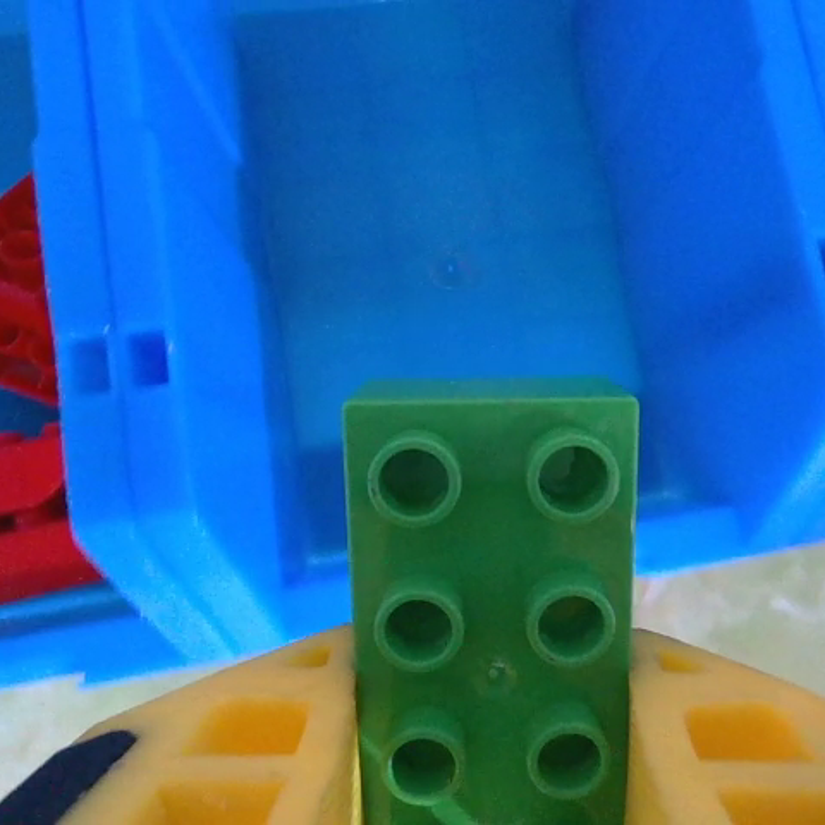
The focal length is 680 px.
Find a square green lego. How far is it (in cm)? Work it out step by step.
Position in the image: (494, 490)
Endpoints: (354, 602), (629, 602)
Size in the image = 629 − 354 = 275 px
Physical size ≈ 3.0 cm
Distance = focal length × physical size / size in the image = 680 × 3.0 / 275 = 7.4 cm
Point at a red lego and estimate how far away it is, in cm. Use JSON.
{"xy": [6, 545], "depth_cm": 19.1}
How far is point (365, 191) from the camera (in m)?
0.248
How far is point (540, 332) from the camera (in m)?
0.248
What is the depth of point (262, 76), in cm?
24.8
